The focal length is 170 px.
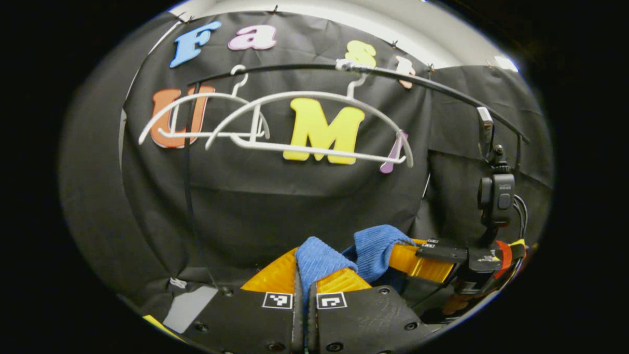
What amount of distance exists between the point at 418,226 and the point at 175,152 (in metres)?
1.319

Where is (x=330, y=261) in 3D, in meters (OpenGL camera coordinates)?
(0.013, -0.072, -0.110)

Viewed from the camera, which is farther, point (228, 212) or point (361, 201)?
point (361, 201)

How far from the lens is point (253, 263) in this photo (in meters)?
0.736

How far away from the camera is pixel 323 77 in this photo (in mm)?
572

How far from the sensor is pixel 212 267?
2.165 ft

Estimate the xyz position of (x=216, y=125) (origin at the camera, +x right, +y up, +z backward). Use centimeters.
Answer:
(-35.3, 21.3, -49.9)

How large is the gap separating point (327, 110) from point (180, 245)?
103.2 centimetres

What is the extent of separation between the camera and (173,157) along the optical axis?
459 mm

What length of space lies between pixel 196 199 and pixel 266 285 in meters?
0.650

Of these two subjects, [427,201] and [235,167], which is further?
[427,201]

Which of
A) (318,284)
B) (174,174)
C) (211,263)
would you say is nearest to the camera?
(318,284)

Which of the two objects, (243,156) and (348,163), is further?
(348,163)

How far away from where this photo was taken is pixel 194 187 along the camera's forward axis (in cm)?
53.0

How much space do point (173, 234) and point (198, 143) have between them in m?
0.534

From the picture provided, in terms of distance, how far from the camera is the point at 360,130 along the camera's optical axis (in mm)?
704

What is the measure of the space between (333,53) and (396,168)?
72.7 cm

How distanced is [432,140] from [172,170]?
1.295m

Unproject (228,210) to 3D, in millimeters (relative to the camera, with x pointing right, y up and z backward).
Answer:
(-354, -162, -611)

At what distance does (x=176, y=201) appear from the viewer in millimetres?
512

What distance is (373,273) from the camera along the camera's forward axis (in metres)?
0.174

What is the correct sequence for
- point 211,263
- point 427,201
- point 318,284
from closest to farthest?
point 318,284
point 211,263
point 427,201

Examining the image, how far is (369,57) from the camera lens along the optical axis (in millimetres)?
602
